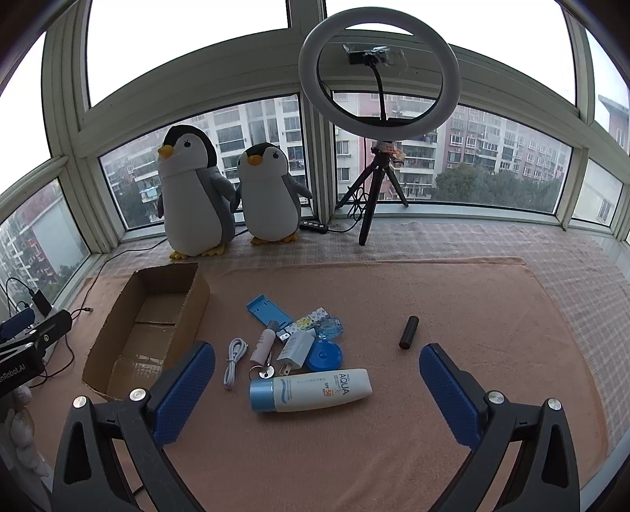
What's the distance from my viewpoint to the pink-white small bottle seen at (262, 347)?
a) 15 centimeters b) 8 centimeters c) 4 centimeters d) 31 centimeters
d
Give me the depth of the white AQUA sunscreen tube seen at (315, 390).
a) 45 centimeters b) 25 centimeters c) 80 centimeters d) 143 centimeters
b
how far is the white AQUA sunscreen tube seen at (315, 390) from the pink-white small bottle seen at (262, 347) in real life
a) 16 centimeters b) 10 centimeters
b
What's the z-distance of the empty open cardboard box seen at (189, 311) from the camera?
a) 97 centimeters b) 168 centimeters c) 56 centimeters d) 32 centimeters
d
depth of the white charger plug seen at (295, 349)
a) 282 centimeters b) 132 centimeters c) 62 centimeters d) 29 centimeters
d
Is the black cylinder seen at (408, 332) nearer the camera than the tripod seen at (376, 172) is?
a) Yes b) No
a
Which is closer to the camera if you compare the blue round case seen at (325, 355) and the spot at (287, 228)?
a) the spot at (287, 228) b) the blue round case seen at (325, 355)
b
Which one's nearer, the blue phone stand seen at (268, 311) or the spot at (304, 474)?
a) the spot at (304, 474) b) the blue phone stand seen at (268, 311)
a
